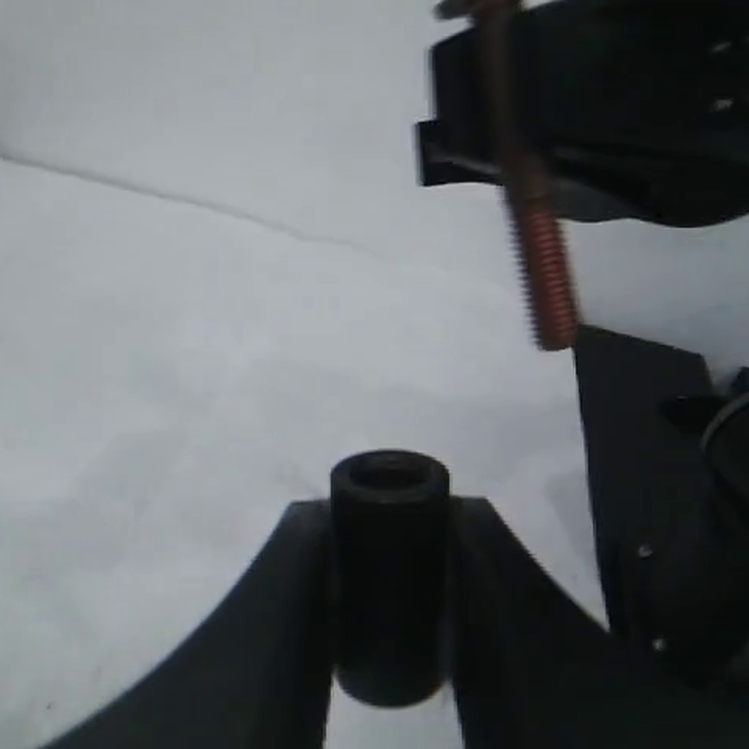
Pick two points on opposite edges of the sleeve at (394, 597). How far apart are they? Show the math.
True size ≈ 3.5 cm
Edge pixels: (388, 449), (399, 707)
Apparent size = √((399 − 388)² + (707 − 449)²) = 258 px
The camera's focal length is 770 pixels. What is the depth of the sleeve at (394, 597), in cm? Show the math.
Depth = focal length × true size / apparent size = 770 × 3.5 / 258 = 10.4 cm
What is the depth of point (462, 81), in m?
0.181
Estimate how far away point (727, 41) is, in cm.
16.9
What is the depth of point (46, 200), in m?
0.765
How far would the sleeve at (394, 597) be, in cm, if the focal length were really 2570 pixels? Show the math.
Depth = focal length × true size / apparent size = 2570 × 3.5 / 258 = 34.9 cm
